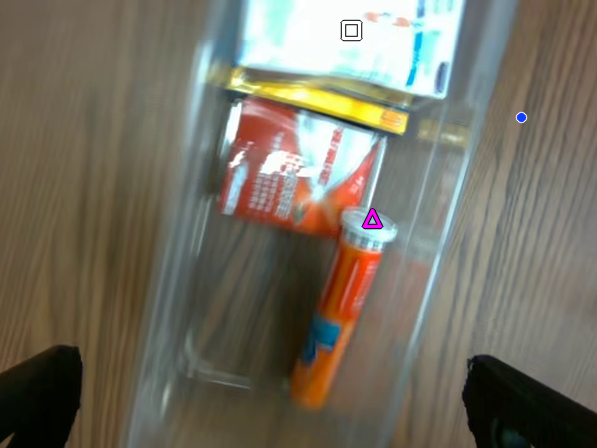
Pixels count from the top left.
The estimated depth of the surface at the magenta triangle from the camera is 24 centimeters.
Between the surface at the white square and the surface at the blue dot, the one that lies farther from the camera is the surface at the blue dot.
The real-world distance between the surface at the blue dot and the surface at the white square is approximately 16 centimeters.
